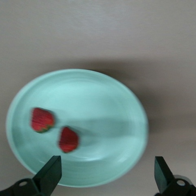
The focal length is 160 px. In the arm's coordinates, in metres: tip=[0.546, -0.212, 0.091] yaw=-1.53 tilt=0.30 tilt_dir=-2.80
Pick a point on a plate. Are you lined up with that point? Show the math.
Plate: pixel (97, 106)
Going straight down, the gripper lands at: (106, 117)
Error right in the picture ≈ -0.013 m
Error up in the picture ≈ 0.020 m
Picture right, in the arm's axes = (cos(yaw), sin(yaw)) = (cos(-1.53), sin(-1.53)) = (0.041, -0.999)
Picture up, in the arm's axes = (-sin(yaw), cos(yaw)) = (0.999, 0.041)
Move = error right * picture right + error up * picture up = -0.013 * (0.041, -0.999) + 0.020 * (0.999, 0.041) = (0.019, 0.014) m
Target = tip + move = (0.546, -0.212) + (0.019, 0.014) = (0.565, -0.198) m
Distance to move = sqrt(0.019^2 + 0.014^2) = 0.024 m
Lined up (within 0.02 m)? 0.024 >= 0.02, so no
